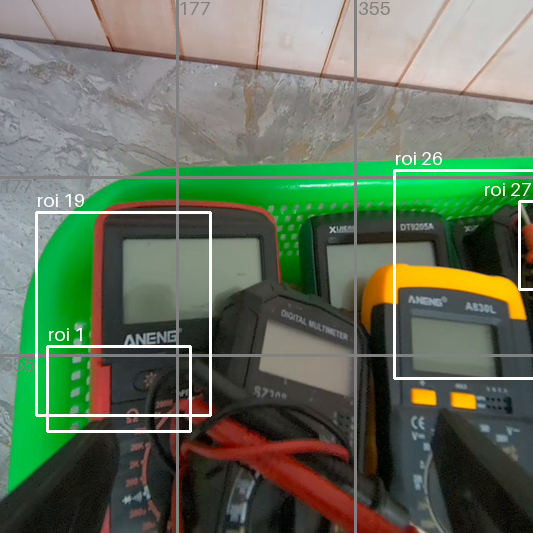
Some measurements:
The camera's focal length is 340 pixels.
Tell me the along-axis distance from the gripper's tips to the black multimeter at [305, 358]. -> about 0.037 m
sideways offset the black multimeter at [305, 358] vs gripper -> 0.012 m to the right
